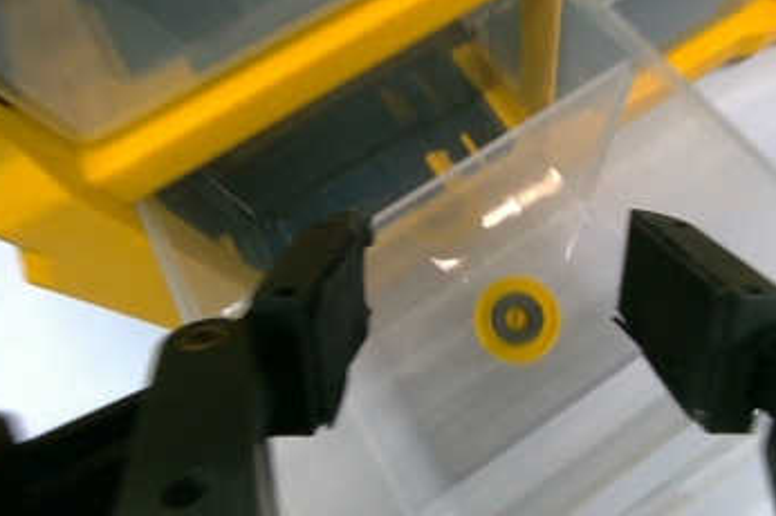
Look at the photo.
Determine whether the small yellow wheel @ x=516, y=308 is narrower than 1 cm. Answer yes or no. no
